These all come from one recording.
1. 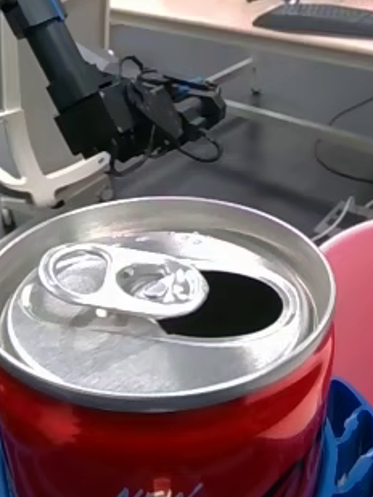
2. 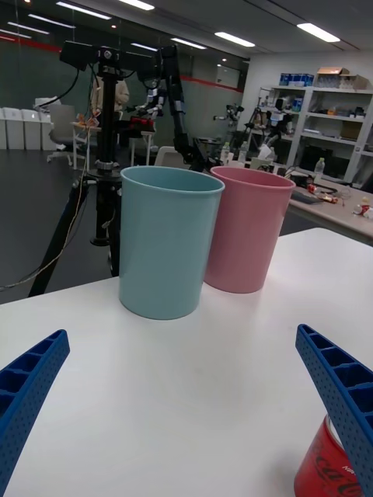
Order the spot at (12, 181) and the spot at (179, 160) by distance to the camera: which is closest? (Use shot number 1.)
the spot at (12, 181)
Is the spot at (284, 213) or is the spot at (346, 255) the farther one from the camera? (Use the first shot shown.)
the spot at (284, 213)
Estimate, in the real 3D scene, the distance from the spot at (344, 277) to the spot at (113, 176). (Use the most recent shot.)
roughly 0.67 metres
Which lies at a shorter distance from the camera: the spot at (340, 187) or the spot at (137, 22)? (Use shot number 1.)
the spot at (137, 22)
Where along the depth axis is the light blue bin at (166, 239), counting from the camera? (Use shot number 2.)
roughly 0.44 metres
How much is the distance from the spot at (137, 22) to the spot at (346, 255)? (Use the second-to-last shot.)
roughly 1.82 metres
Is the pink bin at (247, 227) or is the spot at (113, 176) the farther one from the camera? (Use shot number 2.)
the spot at (113, 176)
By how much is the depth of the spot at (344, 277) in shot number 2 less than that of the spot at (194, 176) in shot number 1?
1.83 metres
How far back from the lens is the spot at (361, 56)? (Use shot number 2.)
roughly 5.95 metres
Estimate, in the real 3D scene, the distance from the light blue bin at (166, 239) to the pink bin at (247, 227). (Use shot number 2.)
roughly 0.18 metres
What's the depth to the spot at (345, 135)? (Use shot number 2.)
roughly 6.39 metres
